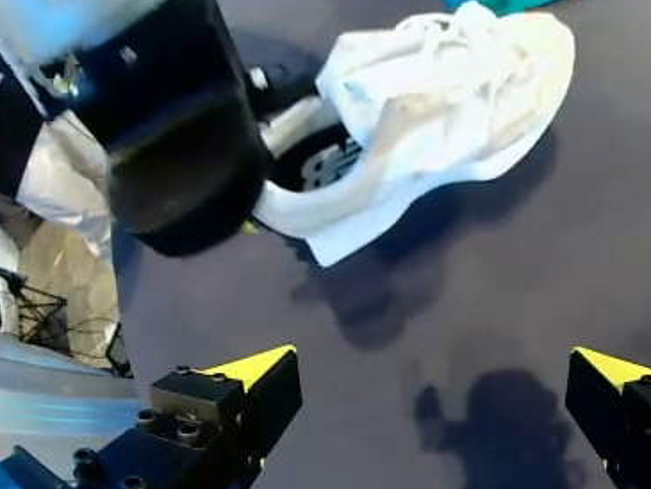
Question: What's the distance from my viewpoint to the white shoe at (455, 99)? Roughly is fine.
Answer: roughly 21 centimetres

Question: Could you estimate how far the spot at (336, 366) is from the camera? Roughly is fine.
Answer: roughly 36 centimetres

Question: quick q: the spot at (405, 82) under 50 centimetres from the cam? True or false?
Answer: true

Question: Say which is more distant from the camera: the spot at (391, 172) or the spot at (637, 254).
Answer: the spot at (637, 254)

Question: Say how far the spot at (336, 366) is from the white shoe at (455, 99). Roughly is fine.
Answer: roughly 27 centimetres

